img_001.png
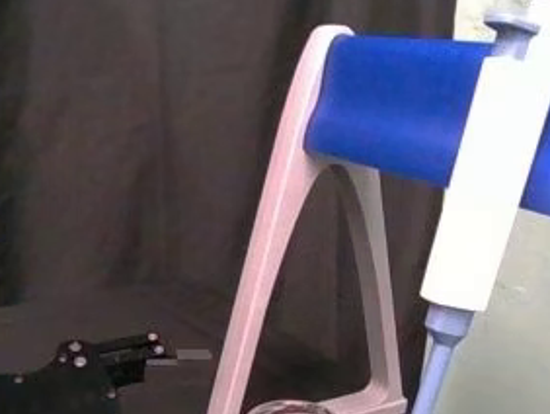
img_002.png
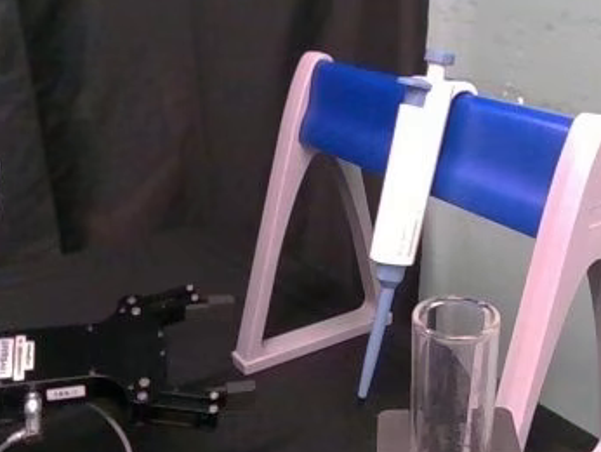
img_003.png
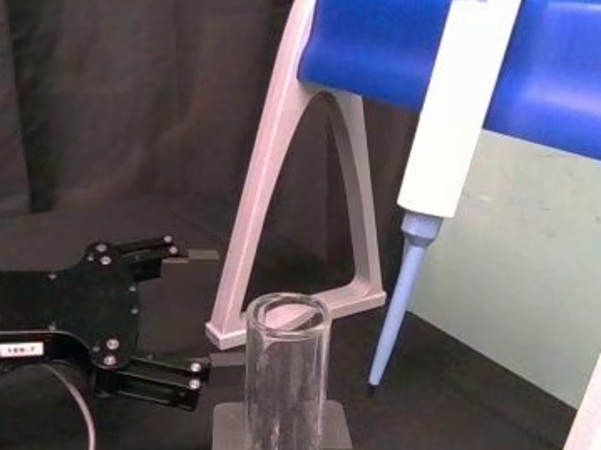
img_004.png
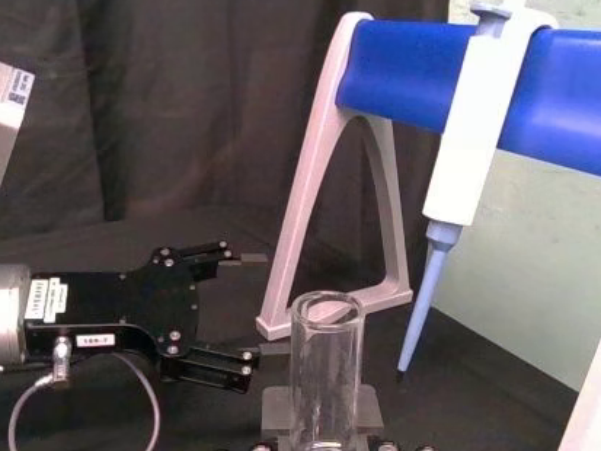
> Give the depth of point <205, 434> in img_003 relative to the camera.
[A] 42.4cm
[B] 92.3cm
A
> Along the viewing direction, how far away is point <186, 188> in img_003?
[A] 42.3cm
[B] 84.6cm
B
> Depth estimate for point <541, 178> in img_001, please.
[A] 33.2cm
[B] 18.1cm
A
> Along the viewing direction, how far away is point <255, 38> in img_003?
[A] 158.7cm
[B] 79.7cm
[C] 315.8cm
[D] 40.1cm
B
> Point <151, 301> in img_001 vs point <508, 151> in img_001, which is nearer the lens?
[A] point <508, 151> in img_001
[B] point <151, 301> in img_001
A
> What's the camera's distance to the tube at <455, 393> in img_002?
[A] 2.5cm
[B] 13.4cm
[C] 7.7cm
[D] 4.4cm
B
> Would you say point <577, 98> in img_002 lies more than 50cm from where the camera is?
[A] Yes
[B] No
A
